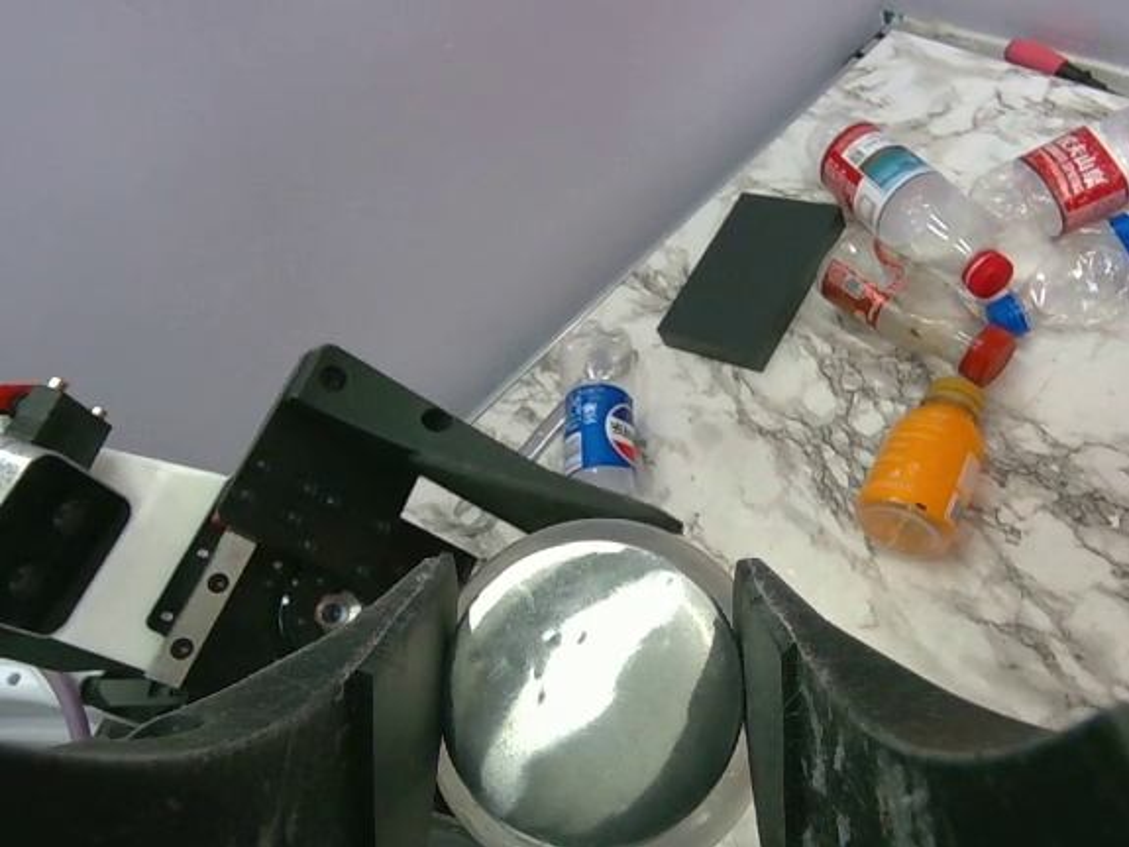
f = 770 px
**If the gripper picked up the blue-labelled bottle located at x=595, y=358, would it bring it closer to the camera or farther from the camera to place it at the orange bottle located at x=927, y=470?**
closer

**If the robot picked up the orange bottle located at x=927, y=470, would it need to carry it left or right to reach the blue-labelled bottle located at x=595, y=358?**
left

**Is the orange bottle located at x=927, y=470 small enough across to fit between gripper fingers set to 0.15 m? (Y/N)**
Y

